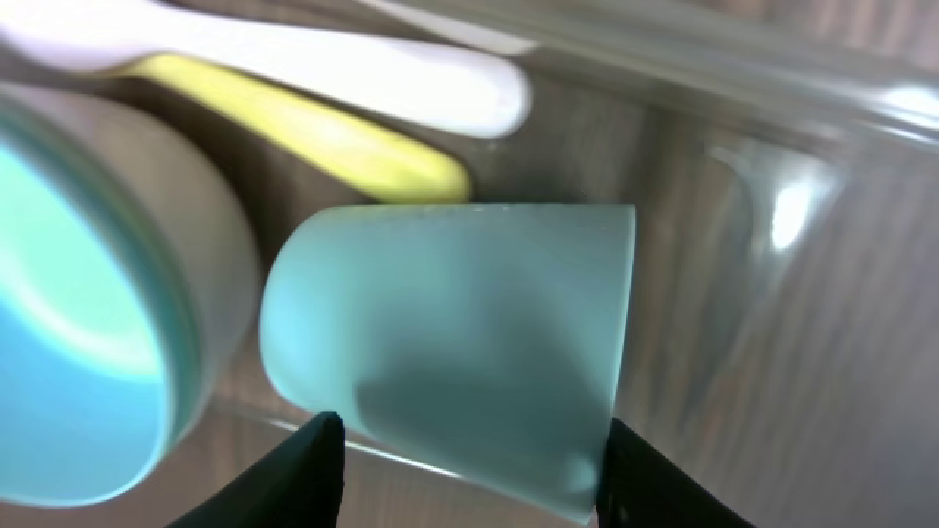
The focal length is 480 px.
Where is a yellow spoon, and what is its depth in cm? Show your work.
Pixel: (383, 162)
Endpoints: (131, 64), (467, 198)
Size in pixels = sqrt((467 - 131)**2 + (198 - 64)**2) = 362 px
Real size ~ 10.4 cm
Distance from the camera = focal length * real size / size in pixels = 480 * 10.4 / 362 = 13.8 cm
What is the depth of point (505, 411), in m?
0.10
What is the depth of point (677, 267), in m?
0.15
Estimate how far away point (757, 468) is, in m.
0.18
